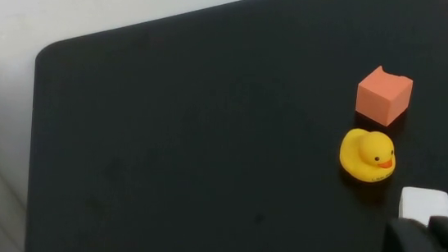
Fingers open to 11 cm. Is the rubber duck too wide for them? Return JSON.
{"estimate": false}
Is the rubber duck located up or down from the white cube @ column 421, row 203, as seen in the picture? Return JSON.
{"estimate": "up"}
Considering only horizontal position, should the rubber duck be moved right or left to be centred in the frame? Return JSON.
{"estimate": "left"}
